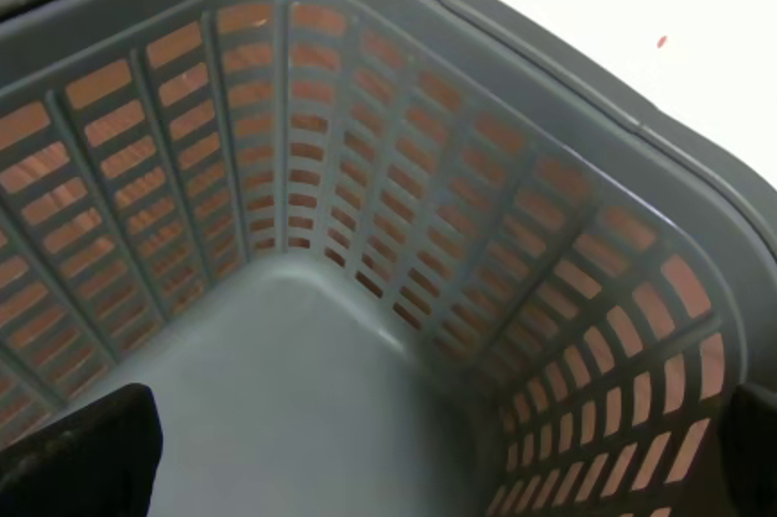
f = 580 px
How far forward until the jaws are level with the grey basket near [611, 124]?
Roughly 0.116 m.

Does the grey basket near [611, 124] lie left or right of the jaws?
Right, as far as I can tell.

